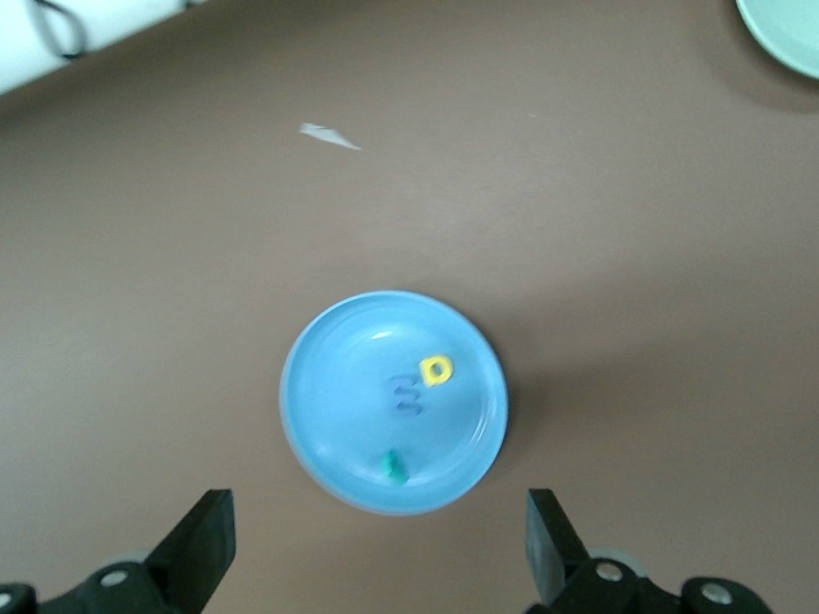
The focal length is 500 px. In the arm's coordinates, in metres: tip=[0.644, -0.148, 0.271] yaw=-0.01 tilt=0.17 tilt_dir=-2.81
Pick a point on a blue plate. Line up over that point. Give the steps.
Blue plate: pixel (397, 406)
Going straight down, the gripper lands at: (451, 340)
Gap right in the image ≈ -0.048 m
Gap up in the image ≈ -0.060 m
Image right, in the arm's axes = (cos(yaw), sin(yaw)) = (cos(-0.01), sin(-0.01)) = (1.000, -0.010)
Image up, in the arm's axes = (-sin(yaw), cos(yaw)) = (0.010, 1.000)
Move = gap right · image right + gap up · image up = -0.048 · (1.000, -0.010) + (-0.060) · (0.010, 1.000) = (-0.049, -0.060) m
New position = tip + move = (0.644, -0.148) + (-0.049, -0.060) = (0.595, -0.208) m
Length of the move = √((-0.049)² + (-0.060)²) = 0.077 m
Lined up to begin with (within 0.02 m)? 0.077 ≥ 0.02, so no
